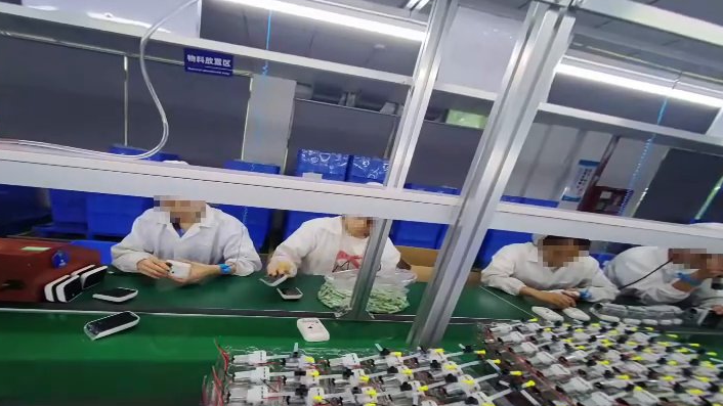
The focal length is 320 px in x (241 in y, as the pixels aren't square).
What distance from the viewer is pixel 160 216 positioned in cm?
111.7

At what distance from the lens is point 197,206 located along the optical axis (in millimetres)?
969

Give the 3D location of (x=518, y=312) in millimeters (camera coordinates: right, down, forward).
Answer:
(626, 582, 1291)

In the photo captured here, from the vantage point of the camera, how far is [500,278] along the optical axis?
4.907 feet

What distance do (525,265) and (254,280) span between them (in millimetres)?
1333

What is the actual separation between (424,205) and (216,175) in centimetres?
31.7

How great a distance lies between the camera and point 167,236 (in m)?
1.12

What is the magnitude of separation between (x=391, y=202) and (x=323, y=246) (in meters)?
0.75

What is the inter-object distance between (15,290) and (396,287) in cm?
102.7

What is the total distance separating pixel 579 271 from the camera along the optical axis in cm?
176.5

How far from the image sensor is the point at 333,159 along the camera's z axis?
351.4 cm

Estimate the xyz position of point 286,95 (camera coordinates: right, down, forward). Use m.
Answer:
(-1.042, -1.896, 4.660)

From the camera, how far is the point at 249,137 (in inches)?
181.24

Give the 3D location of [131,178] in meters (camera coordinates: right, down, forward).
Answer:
(-0.318, -0.045, 0.426)

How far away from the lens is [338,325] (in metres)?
0.87

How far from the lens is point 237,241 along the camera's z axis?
1.16m
